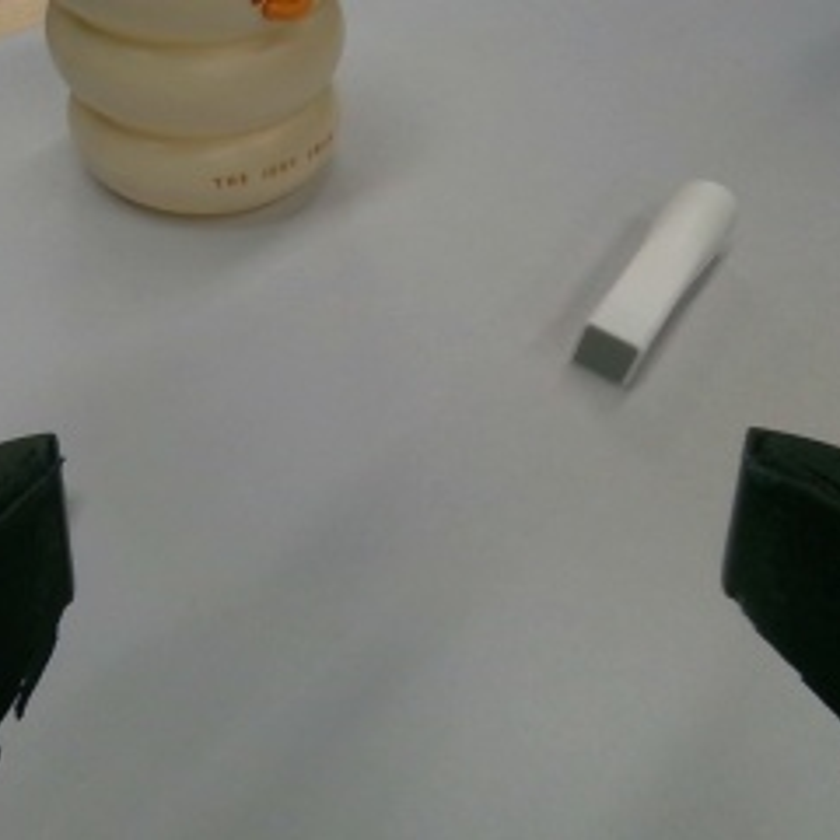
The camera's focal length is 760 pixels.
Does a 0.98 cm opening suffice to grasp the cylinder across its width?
no
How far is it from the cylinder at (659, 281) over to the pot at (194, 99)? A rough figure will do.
approximately 16 cm
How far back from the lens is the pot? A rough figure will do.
approximately 24 cm
